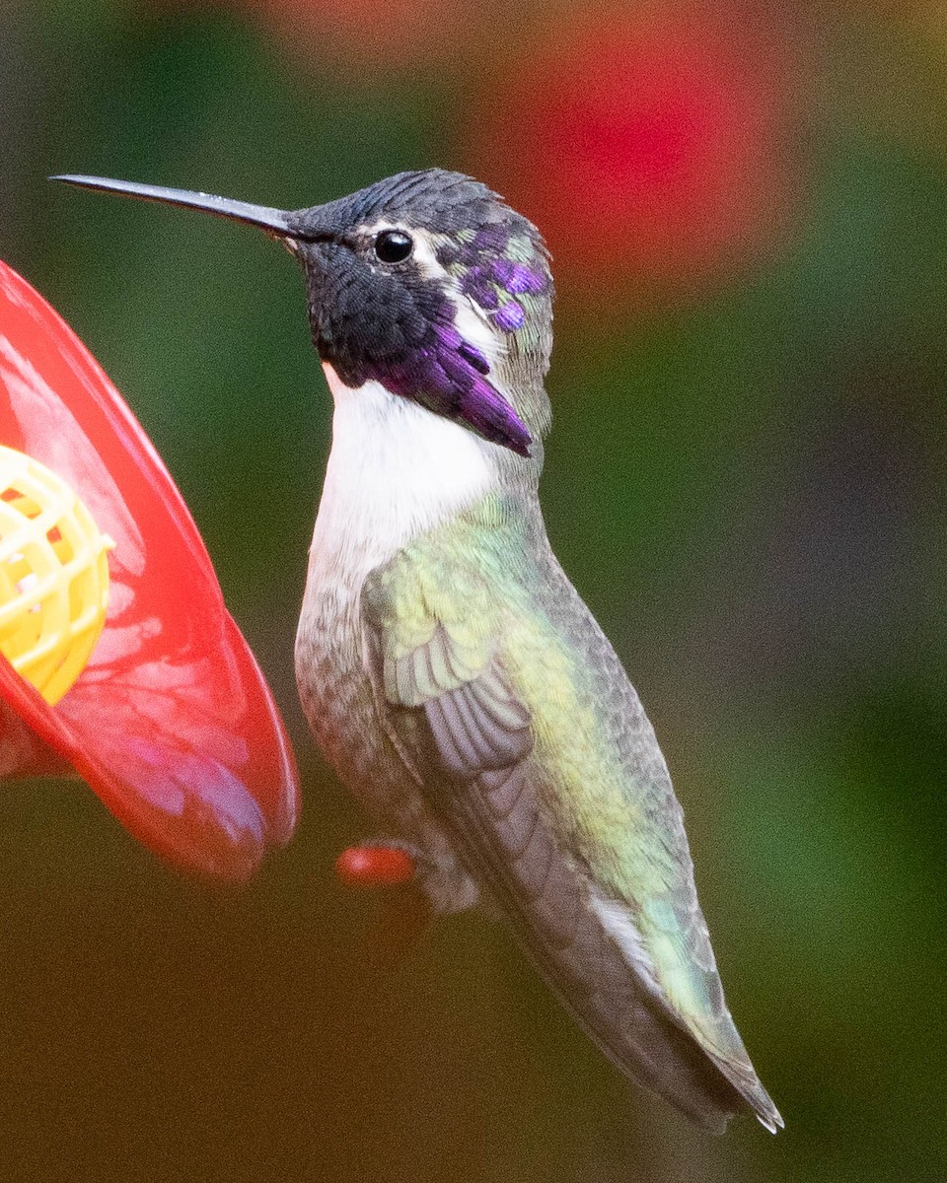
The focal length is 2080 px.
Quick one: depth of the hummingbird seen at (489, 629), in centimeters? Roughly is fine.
14
